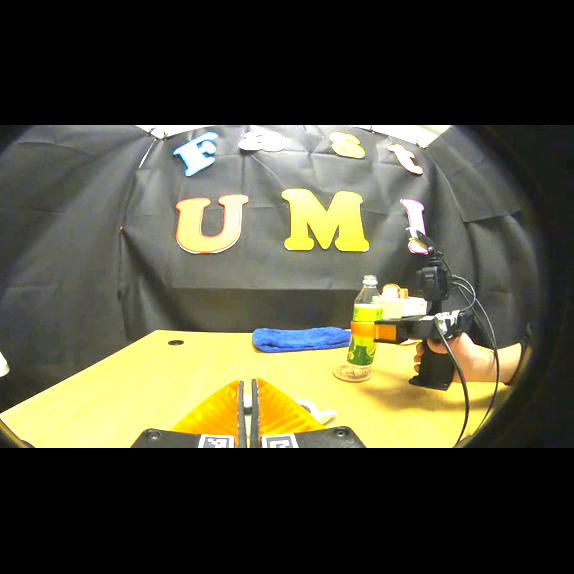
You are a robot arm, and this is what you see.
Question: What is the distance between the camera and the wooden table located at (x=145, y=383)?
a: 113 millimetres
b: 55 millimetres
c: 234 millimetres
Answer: c

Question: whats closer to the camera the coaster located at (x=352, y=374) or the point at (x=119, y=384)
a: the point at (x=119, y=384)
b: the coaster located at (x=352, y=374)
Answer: a

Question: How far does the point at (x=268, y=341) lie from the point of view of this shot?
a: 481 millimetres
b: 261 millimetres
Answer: a

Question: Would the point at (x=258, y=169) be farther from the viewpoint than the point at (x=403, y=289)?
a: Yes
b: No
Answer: a

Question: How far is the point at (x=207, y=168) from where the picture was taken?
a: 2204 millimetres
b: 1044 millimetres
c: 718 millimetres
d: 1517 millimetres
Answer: c

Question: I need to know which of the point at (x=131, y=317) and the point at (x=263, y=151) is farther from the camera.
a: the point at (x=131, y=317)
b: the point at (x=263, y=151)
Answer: b

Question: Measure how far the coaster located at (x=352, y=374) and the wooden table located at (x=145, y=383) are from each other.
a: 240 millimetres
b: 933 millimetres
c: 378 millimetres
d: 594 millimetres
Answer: c

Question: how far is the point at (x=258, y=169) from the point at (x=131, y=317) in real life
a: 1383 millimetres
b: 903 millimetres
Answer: b

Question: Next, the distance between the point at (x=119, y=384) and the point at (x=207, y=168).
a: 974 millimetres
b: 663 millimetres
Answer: a

